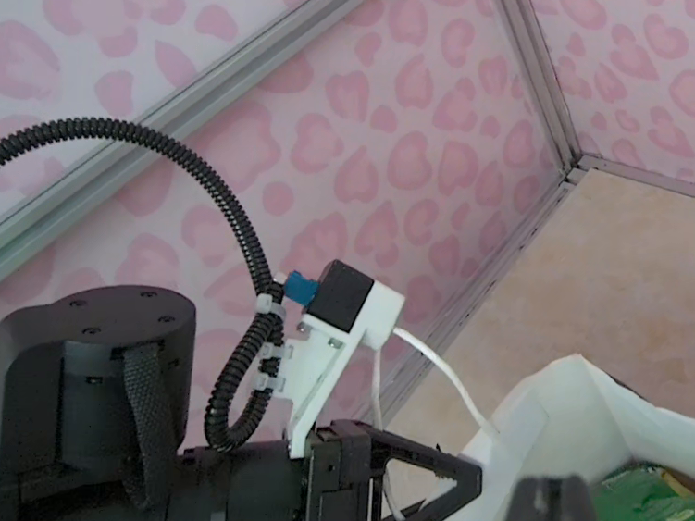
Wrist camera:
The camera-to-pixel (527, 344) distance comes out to 0.733 m.
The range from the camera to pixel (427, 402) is 0.768 m.
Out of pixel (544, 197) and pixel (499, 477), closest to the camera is pixel (499, 477).
